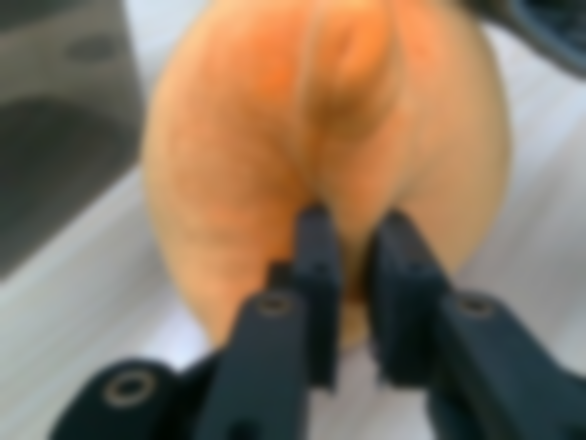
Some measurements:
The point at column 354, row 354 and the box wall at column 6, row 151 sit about 163 millimetres from each other.
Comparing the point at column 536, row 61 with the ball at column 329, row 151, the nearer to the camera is the ball at column 329, row 151.
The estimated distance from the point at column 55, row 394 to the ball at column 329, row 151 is 147 millimetres.
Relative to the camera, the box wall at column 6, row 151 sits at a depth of 174 millimetres.
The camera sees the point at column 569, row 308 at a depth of 183 millimetres.
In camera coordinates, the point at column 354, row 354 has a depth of 172 millimetres.
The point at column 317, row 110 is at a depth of 86 millimetres.
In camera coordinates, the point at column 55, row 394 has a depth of 165 millimetres.
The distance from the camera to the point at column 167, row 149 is 103 millimetres.
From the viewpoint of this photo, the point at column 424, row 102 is 94 millimetres away.
